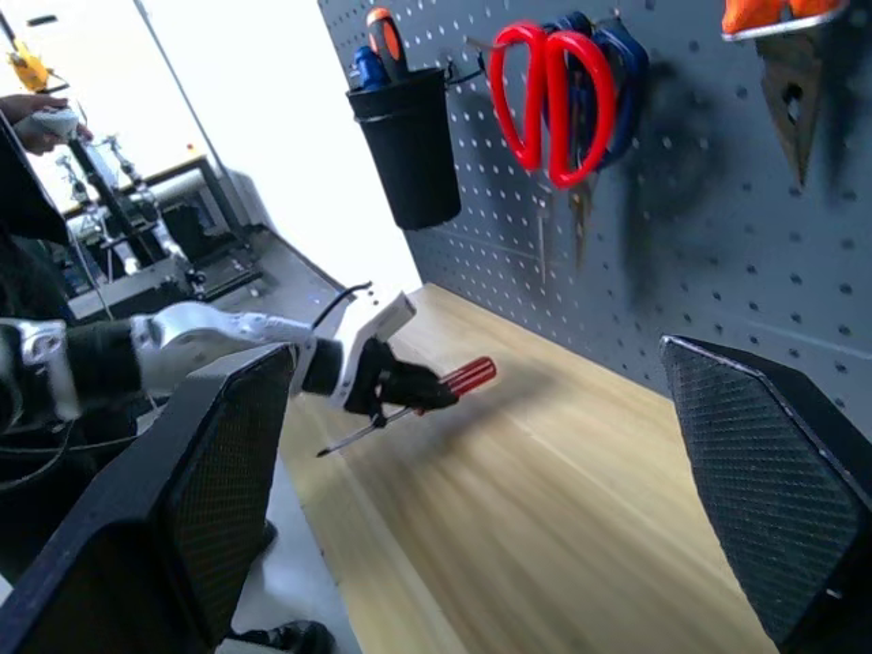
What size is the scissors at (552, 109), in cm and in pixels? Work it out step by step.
True span ≈ 8.5 cm
Edge pixels: (552, 32), (552, 181)
Span in the image = 181 - 32 = 149 px
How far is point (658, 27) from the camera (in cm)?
27.3
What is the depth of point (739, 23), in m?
0.20
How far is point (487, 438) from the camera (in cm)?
47.2
